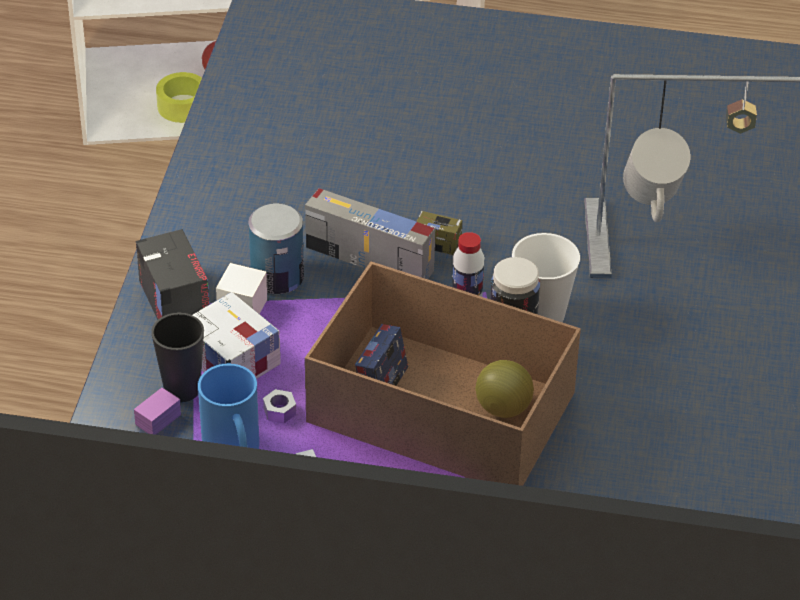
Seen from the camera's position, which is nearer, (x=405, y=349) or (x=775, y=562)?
(x=775, y=562)

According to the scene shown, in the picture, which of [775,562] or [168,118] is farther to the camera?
[168,118]

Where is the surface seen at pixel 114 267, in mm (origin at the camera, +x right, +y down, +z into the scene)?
(-544, -62, 4313)

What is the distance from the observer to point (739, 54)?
3548 millimetres

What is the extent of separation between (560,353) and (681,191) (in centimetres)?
45.7

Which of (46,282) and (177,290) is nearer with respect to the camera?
(177,290)

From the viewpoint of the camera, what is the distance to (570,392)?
2989 millimetres

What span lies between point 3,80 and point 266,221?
70.47 inches

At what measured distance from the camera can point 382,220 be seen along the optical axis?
3132mm

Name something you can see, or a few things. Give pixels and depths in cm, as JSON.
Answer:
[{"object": "mug", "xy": [656, 168], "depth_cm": 307.2}]

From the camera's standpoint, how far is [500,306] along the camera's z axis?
2.96 meters

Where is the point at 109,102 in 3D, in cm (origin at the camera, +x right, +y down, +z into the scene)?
(-59.8, -40.7, 465.9)

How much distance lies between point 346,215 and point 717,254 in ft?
1.75

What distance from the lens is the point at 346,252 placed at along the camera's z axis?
317.8 cm

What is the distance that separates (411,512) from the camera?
7.751ft

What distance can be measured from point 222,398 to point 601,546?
0.74 metres

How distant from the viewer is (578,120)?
3.42m

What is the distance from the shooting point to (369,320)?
10.093ft
